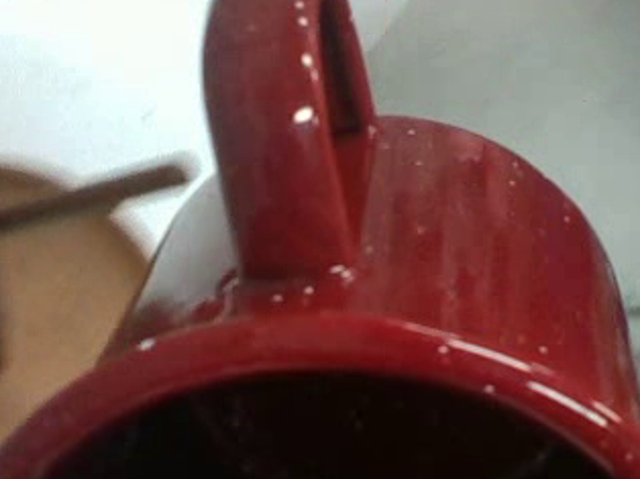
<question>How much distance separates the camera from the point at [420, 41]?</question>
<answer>123.1 centimetres</answer>
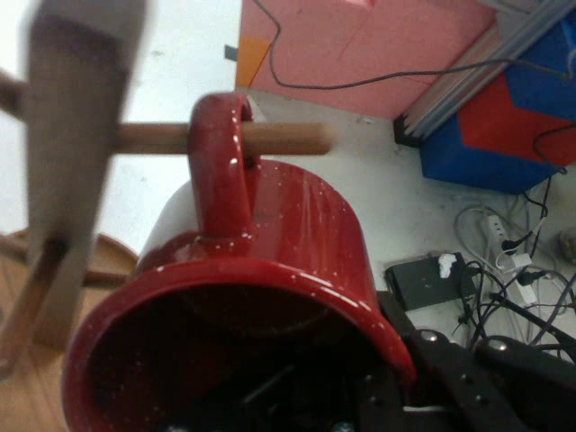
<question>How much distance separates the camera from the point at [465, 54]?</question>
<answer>115.0 centimetres</answer>
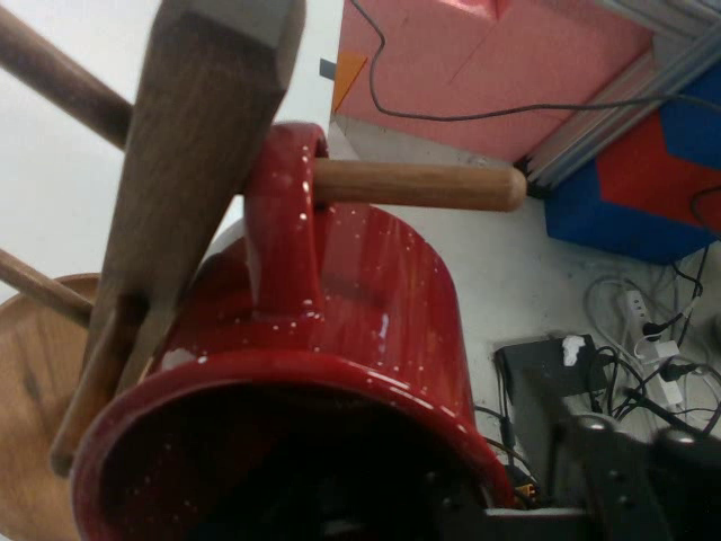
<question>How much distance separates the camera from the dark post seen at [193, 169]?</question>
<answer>13.9 centimetres</answer>
